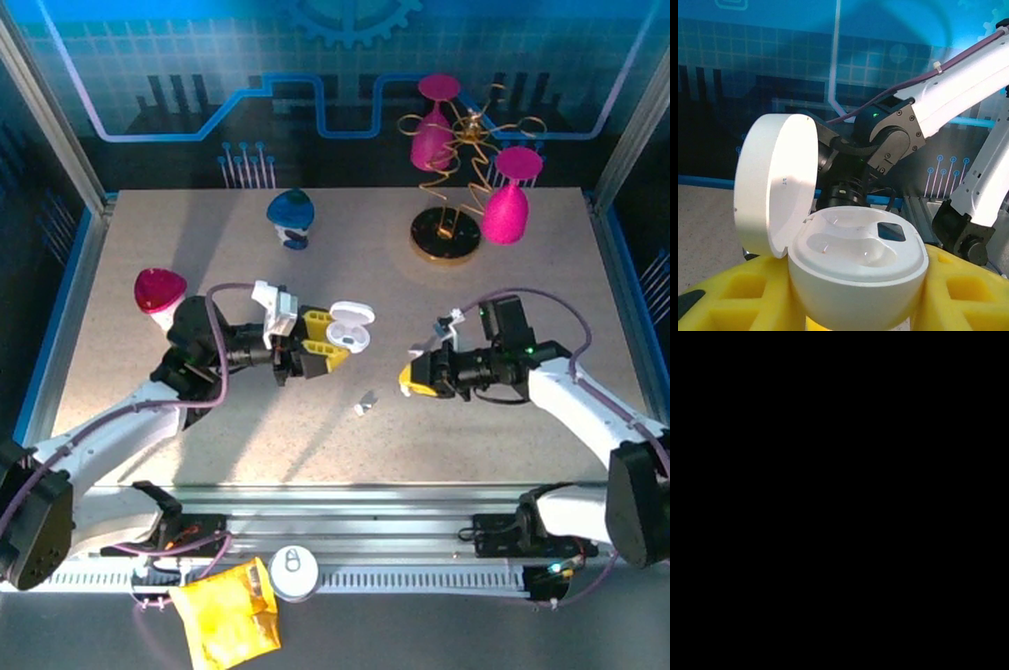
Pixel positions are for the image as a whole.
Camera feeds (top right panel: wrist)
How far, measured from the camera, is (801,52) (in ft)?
2.129

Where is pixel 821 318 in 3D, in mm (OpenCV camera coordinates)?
(-6, 38, 66)

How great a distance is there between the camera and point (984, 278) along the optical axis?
6.6 centimetres

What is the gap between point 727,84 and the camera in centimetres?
68.9

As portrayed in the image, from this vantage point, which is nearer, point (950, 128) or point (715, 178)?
point (950, 128)

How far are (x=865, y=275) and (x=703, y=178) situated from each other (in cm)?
83.9

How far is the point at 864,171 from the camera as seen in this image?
1.060ft

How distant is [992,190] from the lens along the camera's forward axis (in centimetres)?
37.9

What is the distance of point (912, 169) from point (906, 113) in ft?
1.530

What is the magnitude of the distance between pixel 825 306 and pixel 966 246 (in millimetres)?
391

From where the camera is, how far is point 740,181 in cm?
6.1

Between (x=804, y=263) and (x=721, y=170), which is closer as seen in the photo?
(x=804, y=263)

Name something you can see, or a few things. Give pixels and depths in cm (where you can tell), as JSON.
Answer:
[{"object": "wells", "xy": [854, 241], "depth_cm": 7.3}, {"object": "lid", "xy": [774, 183]}]

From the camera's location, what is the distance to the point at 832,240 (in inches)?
2.90

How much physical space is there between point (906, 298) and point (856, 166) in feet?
0.860

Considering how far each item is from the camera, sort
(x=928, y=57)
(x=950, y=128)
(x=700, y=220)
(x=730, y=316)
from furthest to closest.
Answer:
(x=950, y=128) → (x=928, y=57) → (x=700, y=220) → (x=730, y=316)

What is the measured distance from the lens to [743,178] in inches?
2.41

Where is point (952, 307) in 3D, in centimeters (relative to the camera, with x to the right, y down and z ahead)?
(2.3, 3.0, 5.6)
